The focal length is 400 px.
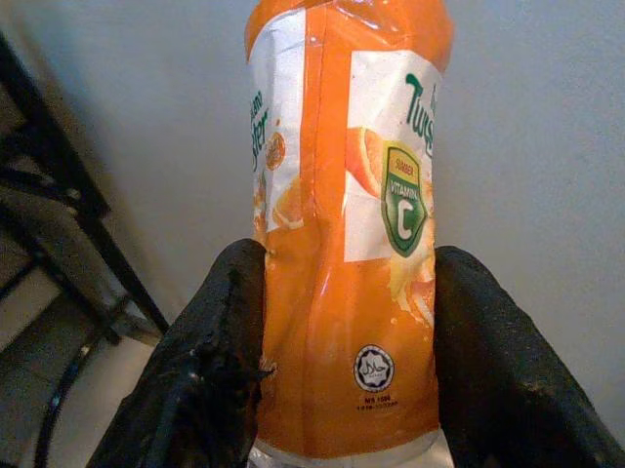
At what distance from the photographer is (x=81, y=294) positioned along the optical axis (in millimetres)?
901

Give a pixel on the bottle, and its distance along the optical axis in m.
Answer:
(344, 245), 0.073 m

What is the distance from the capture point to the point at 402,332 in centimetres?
7.3

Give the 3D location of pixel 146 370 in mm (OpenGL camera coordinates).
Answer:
(-26, -22, -63)

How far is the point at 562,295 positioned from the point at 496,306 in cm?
37.1

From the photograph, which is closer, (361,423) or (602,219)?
(361,423)

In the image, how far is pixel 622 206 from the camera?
0.294 meters

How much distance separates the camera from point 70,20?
36.8 cm

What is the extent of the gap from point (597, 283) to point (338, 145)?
0.373m

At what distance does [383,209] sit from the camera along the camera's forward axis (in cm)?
7.6

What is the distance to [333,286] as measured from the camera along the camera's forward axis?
0.072 meters

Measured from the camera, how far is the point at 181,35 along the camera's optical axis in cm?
33.0

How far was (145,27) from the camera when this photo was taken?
1.116 ft

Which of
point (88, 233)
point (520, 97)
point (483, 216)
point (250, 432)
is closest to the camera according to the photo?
point (250, 432)

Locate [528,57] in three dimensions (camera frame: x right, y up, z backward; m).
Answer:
(0.138, 0.111, -0.249)

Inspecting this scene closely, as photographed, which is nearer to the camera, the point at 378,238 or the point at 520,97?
the point at 378,238

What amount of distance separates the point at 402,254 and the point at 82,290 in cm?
97.8

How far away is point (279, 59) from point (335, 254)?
0.043 meters
